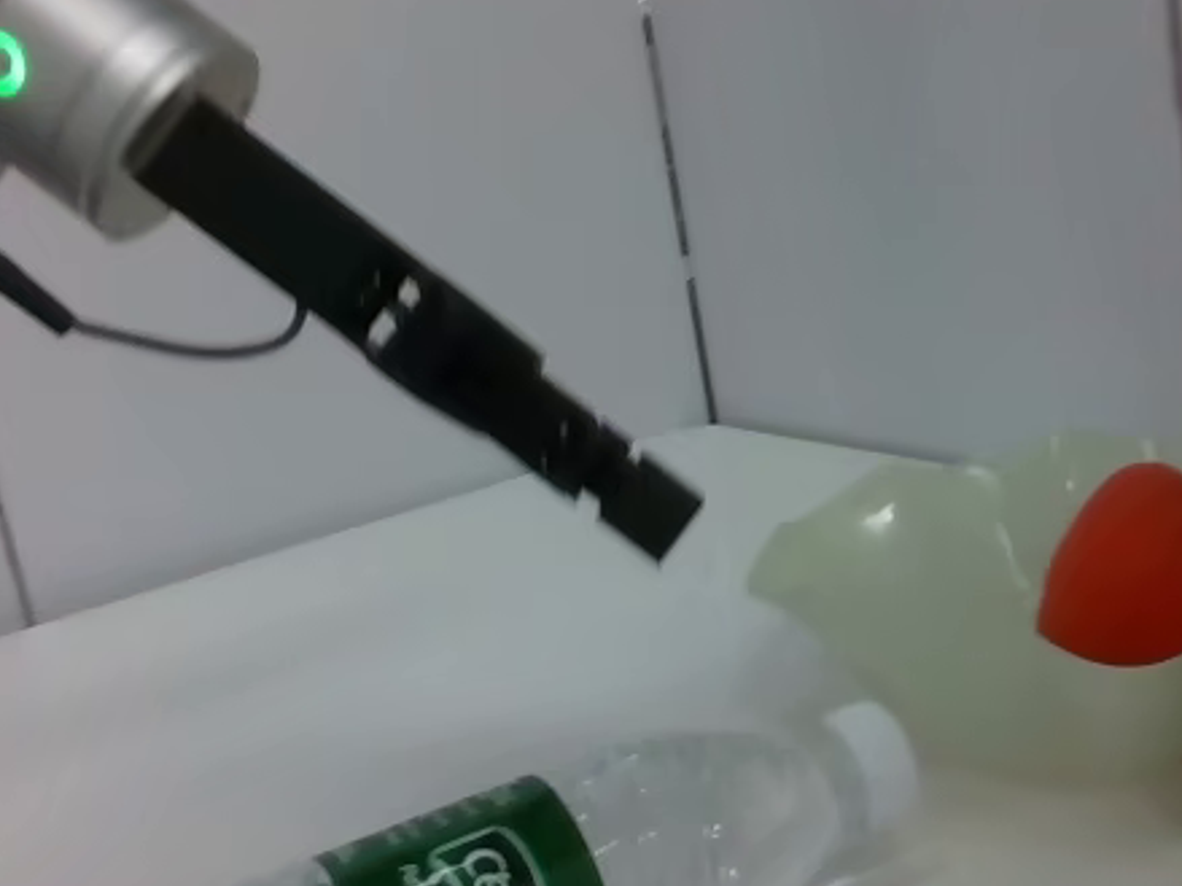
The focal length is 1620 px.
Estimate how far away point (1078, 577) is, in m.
0.488
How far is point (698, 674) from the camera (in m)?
0.611
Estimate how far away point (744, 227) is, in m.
0.943
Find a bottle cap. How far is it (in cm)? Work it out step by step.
Pixel: (871, 731)
Endpoints: (856, 703), (900, 816)
Apparent size = sqrt((900 - 856)^2 + (816 - 703)^2) = 121 px
True size ≈ 3.1 cm
Depth = focal length * true size / apparent size = 1620 * 3.1 / 121 = 41.5 cm
